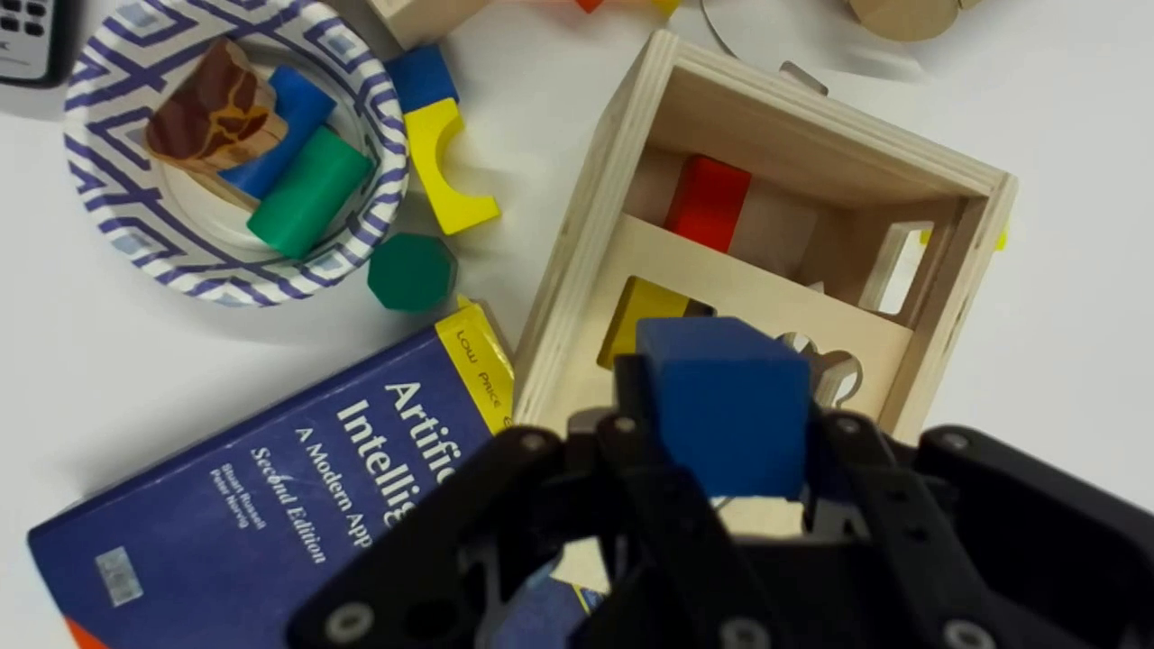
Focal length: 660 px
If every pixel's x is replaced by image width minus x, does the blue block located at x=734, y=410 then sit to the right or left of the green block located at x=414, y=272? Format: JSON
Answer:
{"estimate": "left"}
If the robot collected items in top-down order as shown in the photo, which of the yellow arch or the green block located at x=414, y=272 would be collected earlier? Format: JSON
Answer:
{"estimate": "the yellow arch"}
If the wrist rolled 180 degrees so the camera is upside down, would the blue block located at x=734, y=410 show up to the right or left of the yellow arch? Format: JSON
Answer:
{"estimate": "left"}
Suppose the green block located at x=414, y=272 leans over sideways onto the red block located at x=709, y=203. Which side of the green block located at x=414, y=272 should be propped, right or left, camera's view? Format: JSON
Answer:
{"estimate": "right"}
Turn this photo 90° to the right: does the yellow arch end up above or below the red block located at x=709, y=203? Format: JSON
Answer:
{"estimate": "above"}
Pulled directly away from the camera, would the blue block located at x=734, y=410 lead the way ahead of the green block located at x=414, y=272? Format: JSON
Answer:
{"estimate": "no"}
